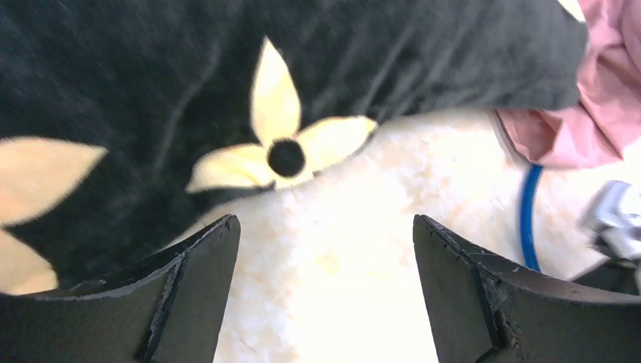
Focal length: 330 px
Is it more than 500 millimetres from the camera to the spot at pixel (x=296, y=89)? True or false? false
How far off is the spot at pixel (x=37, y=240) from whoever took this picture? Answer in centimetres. I'd say 20.5 centimetres.
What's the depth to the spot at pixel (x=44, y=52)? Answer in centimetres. Estimated at 17.2 centimetres.
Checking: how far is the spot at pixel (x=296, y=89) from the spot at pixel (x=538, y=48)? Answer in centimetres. 22.3 centimetres
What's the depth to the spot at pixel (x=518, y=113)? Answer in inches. I'd estimate 15.1 inches.
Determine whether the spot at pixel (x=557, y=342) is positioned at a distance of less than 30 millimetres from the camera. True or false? false
